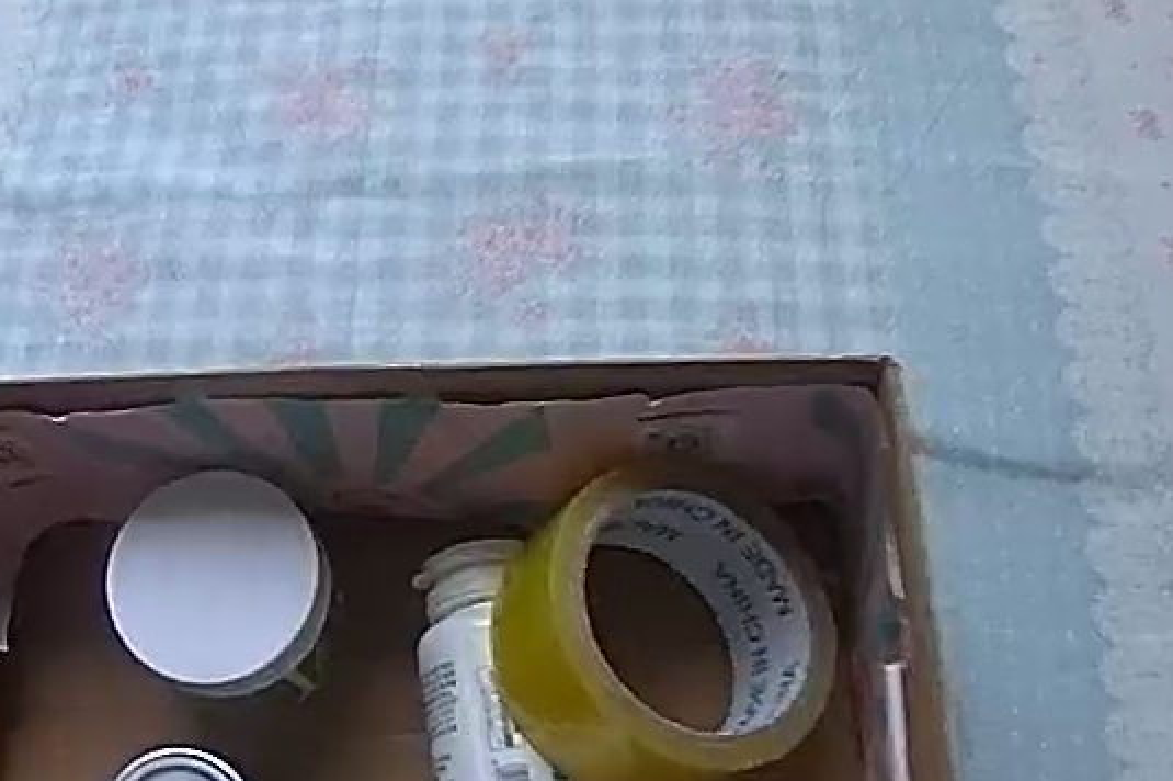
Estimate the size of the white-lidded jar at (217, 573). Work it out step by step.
True size ≈ 6.9 cm
Edge pixels: (217, 470), (217, 696)
Size in the image = 696 - 470 = 226 px
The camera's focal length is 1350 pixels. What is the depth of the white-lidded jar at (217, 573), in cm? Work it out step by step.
Distance from the camera = focal length * true size / size in the image = 1350 * 6.9 / 226 = 41.2 cm
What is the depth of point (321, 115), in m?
0.510
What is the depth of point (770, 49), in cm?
50.9
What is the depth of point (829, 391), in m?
0.366
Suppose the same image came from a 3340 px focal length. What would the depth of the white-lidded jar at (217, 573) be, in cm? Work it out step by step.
Distance from the camera = focal length * true size / size in the image = 3340 * 6.9 / 226 = 102.0 cm
